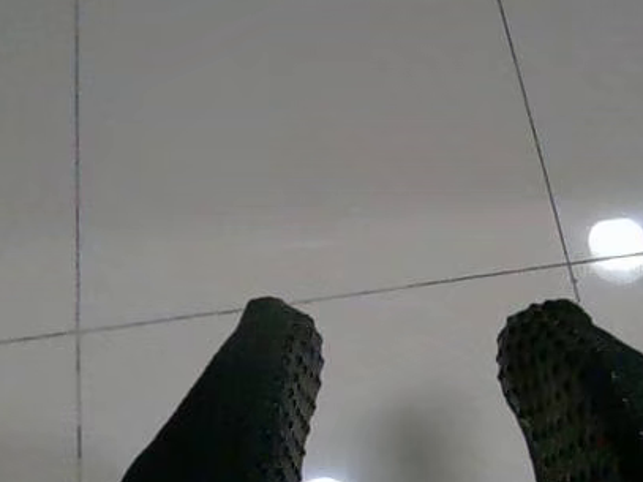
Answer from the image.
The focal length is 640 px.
Compute the depth of point [531, 71] in camera coordinates. Report lengths in cm. A rough figure will do. Answer in JSON.

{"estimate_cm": 81}

Q: distance between point [120, 282] and point [604, 357]? Report lengths in cm. A rough figure will do. Answer in JSON.

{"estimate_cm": 70}

Point [552, 147] closer than 100 centimeters to the lens? Answer in JSON.

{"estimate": true}

What's the camera's distance to point [642, 435]? Report lengths in cm. A rough figure will do. Answer in JSON.

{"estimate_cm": 6}

the depth at point [120, 282]? Report lengths in cm. A rough figure will do. Answer in JSON.

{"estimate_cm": 73}

Identify the one closer to the camera: point [604, 357] or point [533, 124]. Answer in JSON.

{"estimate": "point [604, 357]"}

